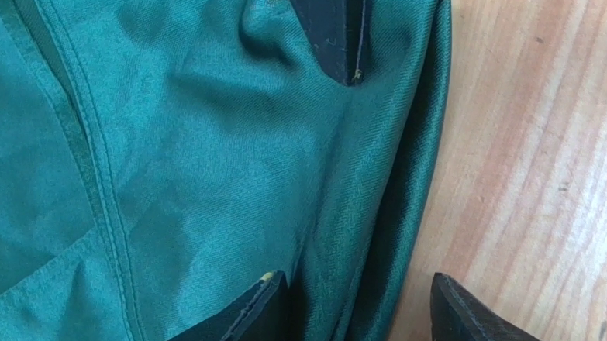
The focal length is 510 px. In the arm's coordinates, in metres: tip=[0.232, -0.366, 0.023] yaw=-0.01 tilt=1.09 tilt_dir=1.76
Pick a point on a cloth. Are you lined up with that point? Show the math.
Cloth: pixel (121, 156)
Spot straight below the gripper: (358, 289)
Gap right in the picture: about -0.102 m
Gap up in the picture: about 0.053 m
Picture right, in the arm's axes = (cos(yaw), sin(yaw)) = (cos(-0.01), sin(-0.01)) = (1.000, -0.010)
Picture up, in the arm's axes = (-sin(yaw), cos(yaw)) = (0.010, 1.000)
Move = gap right * picture right + gap up * picture up = -0.102 * (1.000, -0.010) + 0.053 * (0.010, 1.000) = (-0.101, 0.054) m
Target = tip + move = (0.232, -0.366) + (-0.101, 0.054) = (0.131, -0.312) m
Length of the move = sqrt((-0.101)^2 + 0.054^2) = 0.115 m
Lined up (within 0.02 m)? 0.115 >= 0.02, so no
